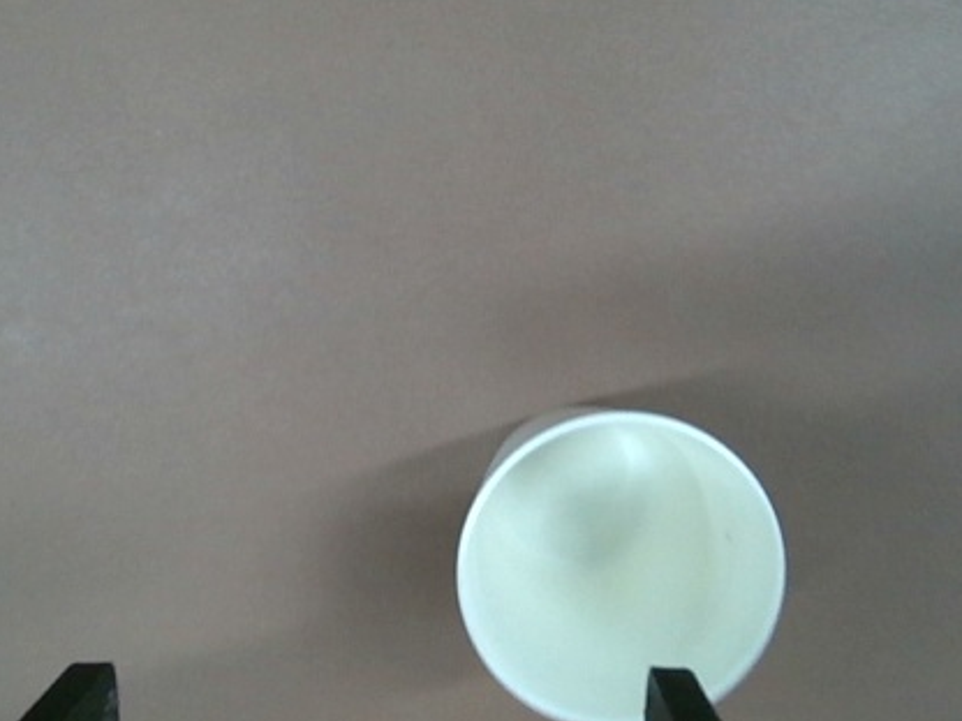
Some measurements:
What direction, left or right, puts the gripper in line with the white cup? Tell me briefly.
Hmm, right.
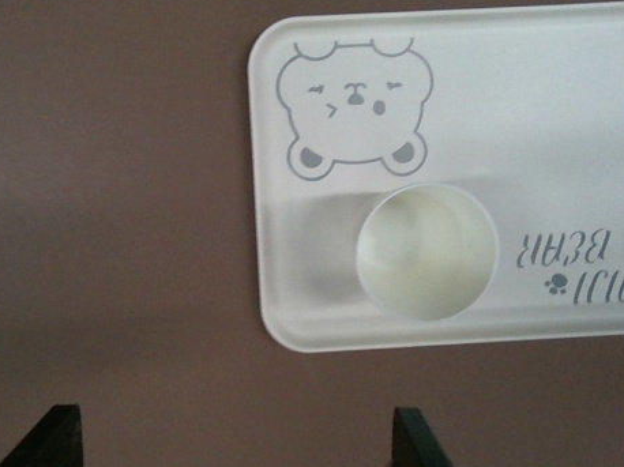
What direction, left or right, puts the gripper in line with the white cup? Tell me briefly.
Hmm, right.
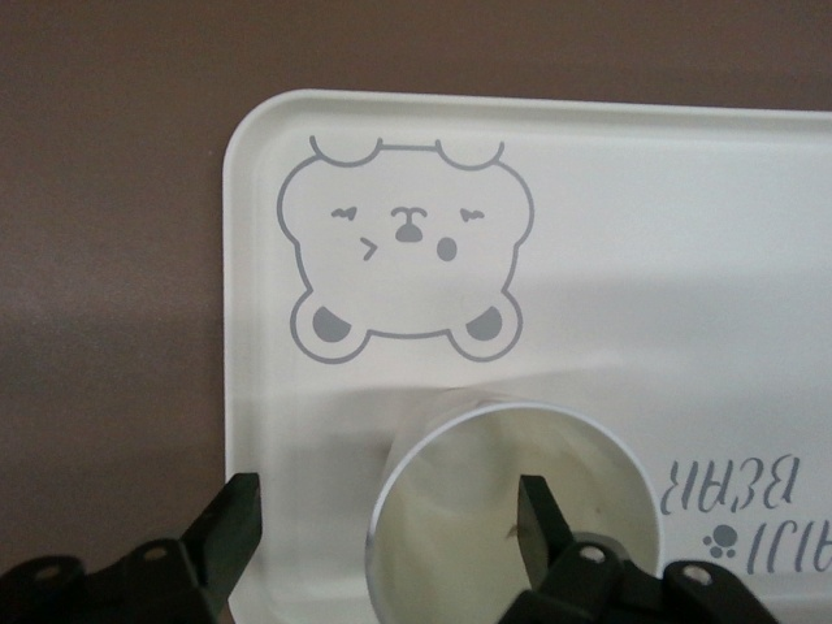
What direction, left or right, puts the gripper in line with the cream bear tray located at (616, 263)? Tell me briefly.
Hmm, right.
